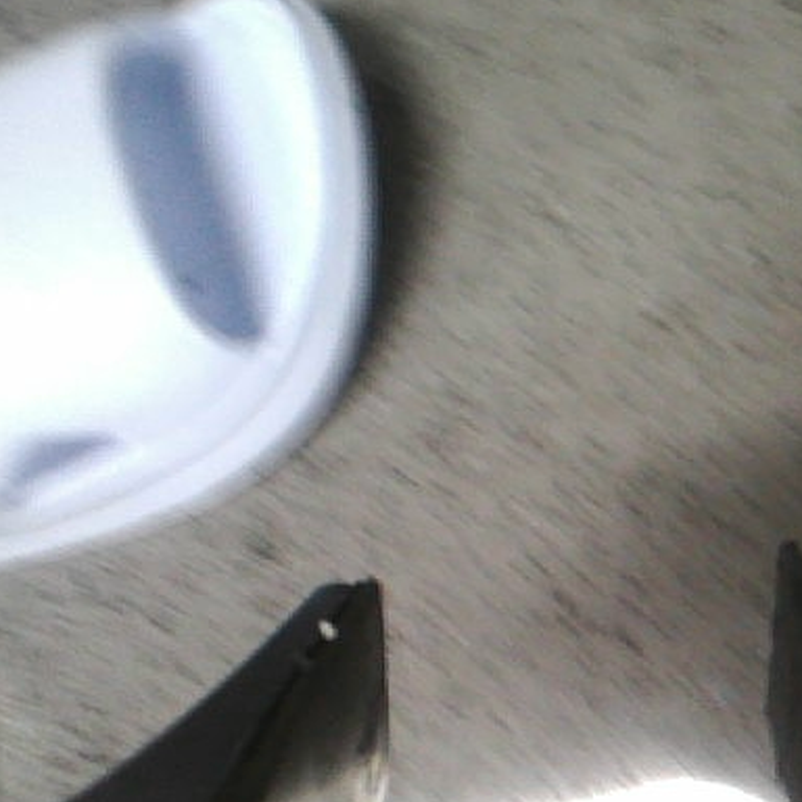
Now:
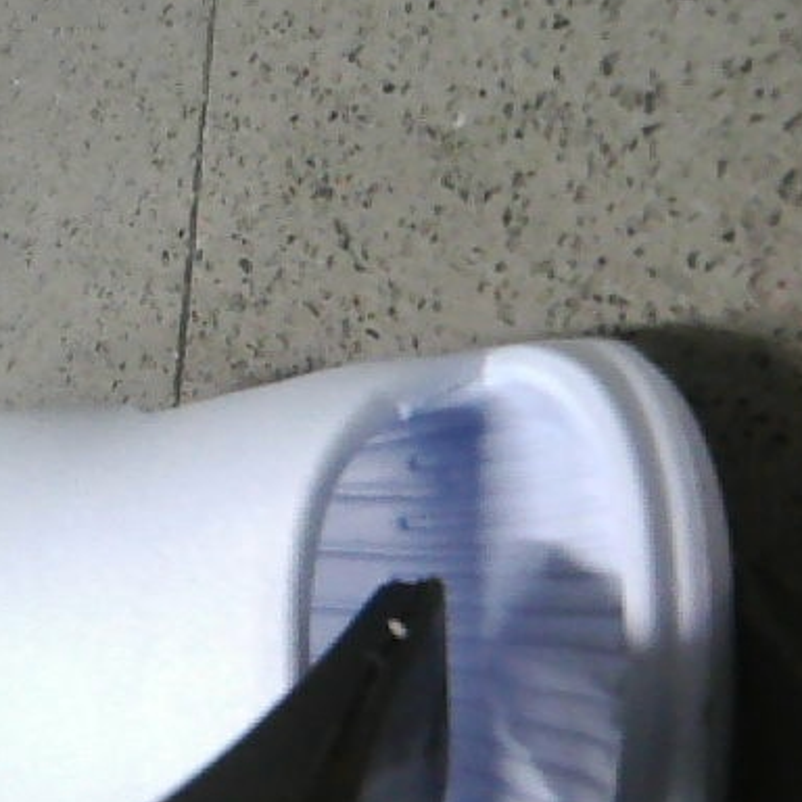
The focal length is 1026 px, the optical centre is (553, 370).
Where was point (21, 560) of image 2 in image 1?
out of view
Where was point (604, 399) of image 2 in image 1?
[302, 30]
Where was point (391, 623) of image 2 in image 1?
on the gripper
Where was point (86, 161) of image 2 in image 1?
out of view
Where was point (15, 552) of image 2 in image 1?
out of view
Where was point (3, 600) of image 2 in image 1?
out of view
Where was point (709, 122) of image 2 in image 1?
out of view
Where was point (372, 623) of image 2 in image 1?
on the gripper
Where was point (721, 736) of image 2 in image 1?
on the gripper
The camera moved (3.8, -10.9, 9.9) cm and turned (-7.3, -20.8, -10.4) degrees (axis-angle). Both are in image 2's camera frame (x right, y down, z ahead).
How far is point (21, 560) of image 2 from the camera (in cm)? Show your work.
Same point in image 1: out of view, so can't triangulate
Depth: about 14.4 cm
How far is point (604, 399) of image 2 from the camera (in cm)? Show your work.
Same point in image 1: (302, 30)
Lens distortion: small
Corrected for the turn = (302, 30) rotated by (7.3, 20.8, 10.4) degrees = (756, -126)
Disparity in y = -126 - 399 = -525 px
Pixels from centre = -126 - 370 = -496 px
Depth = (focal length * move down - pixels from centre * move ahead) / disparity = (1026 * (-10.9) - (-496) * 9.9) / (-525) = (-11183.4 - (-4910.4)) / (-525) = -6273 / (-525) = 11.9 cm
